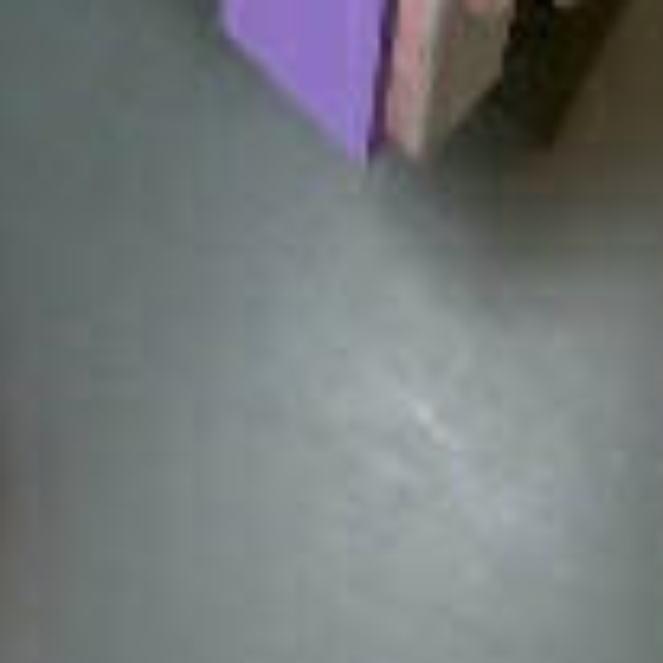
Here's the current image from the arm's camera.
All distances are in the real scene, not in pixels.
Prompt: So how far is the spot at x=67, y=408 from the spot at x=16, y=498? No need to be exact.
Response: 0.02 meters.

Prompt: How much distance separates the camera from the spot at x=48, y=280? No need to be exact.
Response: 0.24 meters.

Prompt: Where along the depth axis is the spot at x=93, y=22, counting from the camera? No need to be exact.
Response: 0.24 meters.

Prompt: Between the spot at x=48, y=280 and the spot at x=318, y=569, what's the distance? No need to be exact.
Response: 0.08 meters.

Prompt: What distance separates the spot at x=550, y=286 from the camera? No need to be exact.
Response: 0.21 meters.

